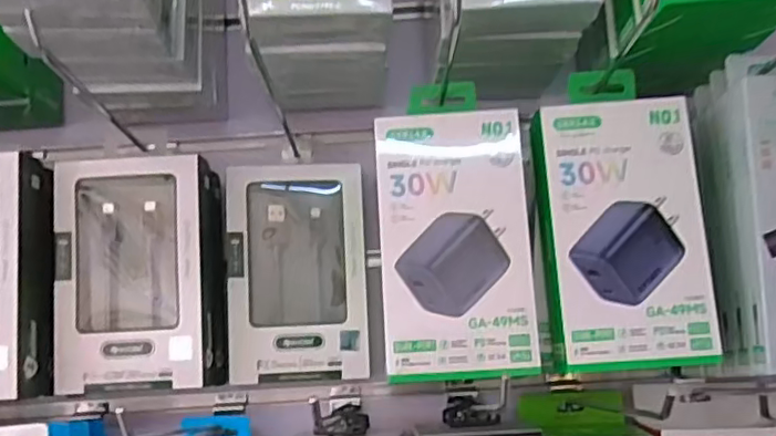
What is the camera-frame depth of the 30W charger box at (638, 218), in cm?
40.7
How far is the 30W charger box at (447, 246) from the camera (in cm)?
41.4
